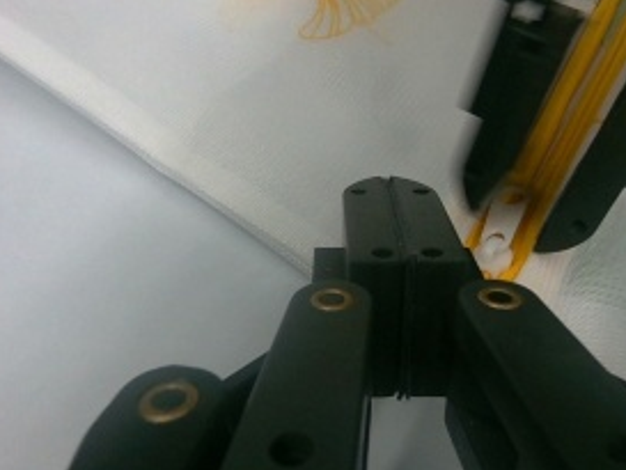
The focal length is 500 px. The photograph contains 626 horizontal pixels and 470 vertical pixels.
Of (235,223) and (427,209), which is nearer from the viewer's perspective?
(427,209)

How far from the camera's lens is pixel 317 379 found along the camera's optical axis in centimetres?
5.1

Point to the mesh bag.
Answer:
(246,88)

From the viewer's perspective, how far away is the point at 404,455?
8.9cm

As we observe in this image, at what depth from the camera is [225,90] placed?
5.30 inches

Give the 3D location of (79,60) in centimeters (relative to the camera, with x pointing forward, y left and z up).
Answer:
(14.0, 6.3, 4.8)

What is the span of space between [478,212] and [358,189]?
0.099ft

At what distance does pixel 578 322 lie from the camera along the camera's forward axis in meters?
0.101

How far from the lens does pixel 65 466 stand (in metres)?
0.091

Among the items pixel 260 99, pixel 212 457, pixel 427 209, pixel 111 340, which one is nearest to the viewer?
pixel 212 457

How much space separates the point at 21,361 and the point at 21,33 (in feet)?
0.311

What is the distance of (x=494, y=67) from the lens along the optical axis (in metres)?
0.088

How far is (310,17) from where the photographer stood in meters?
0.148

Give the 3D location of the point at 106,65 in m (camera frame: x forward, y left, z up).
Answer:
(0.139, 0.056, 0.046)

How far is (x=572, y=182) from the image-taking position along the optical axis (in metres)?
0.088

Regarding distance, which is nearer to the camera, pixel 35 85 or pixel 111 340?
pixel 111 340

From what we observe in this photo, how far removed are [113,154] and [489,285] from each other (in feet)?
0.328

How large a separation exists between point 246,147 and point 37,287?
0.055 m
